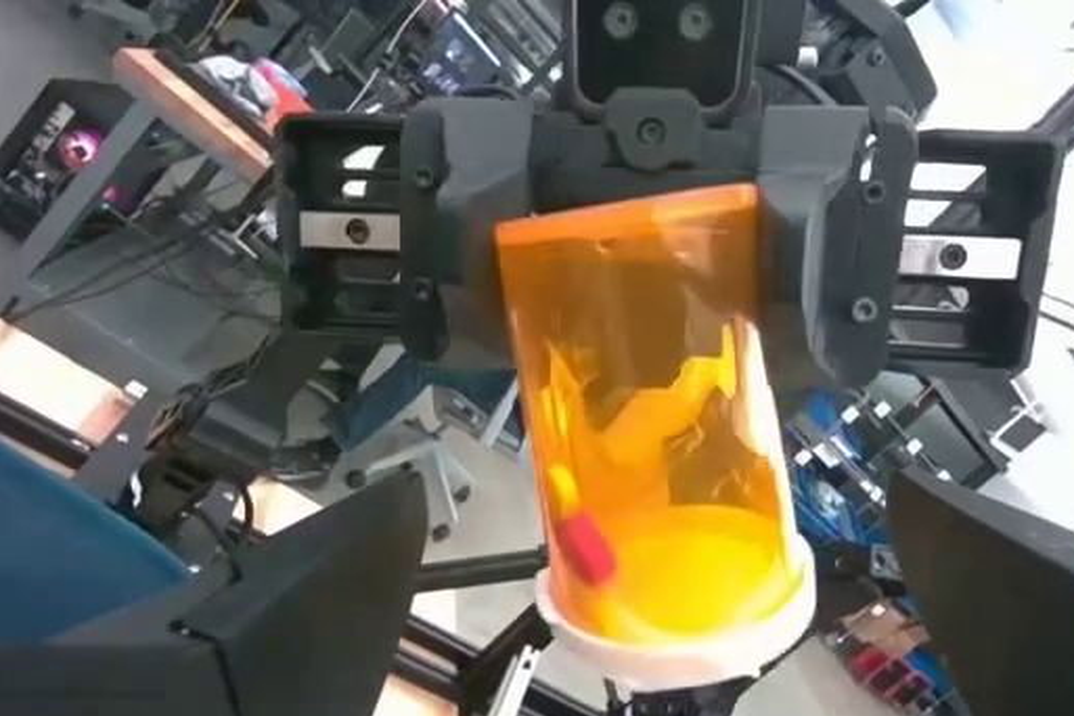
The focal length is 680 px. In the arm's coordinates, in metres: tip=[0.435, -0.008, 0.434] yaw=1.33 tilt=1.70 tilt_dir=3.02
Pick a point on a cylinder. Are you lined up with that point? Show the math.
Cylinder: at (677, 574)
Where the gripper would land, going straight down: (667, 501)
Gap right in the picture ≈ 0.006 m
Gap up in the picture ≈ -0.011 m
Picture right, in the arm's axes = (cos(yaw), sin(yaw)) = (cos(1.33), sin(1.33)) = (0.238, 0.971)
Picture up, in the arm's axes = (-sin(yaw), cos(yaw)) = (-0.971, 0.238)
Move = gap right × picture right + gap up × picture up = 0.006 × (0.238, 0.971) + (-0.011) × (-0.971, 0.238) = (0.012, 0.003) m
Goal = tip + move = (0.435, -0.008) + (0.012, 0.003) = (0.447, -0.005) m
Distance to move = √(0.012² + 0.003²) = 0.012 m
Lined up (within 0.02 m)? 0.012 < 0.02, so yes
